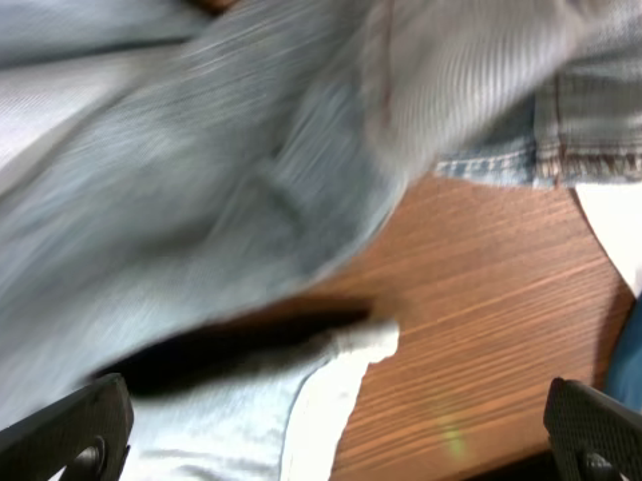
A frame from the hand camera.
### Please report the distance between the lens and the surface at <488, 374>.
approximately 26.2 centimeters

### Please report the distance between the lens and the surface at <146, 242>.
approximately 16.5 centimeters

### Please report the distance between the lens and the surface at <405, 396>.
approximately 26.1 centimeters

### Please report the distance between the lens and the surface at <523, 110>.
approximately 14.2 centimeters

